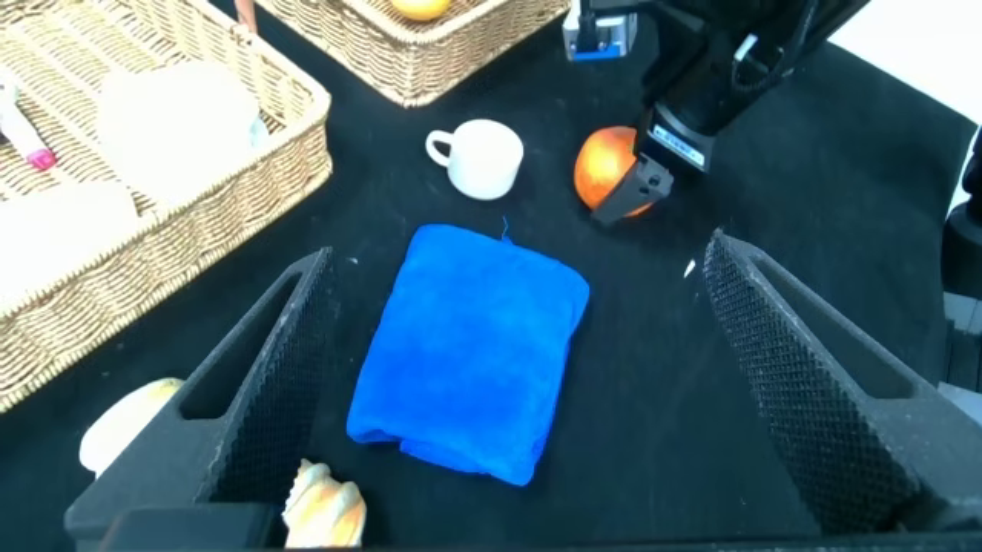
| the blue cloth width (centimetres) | 11.5 |
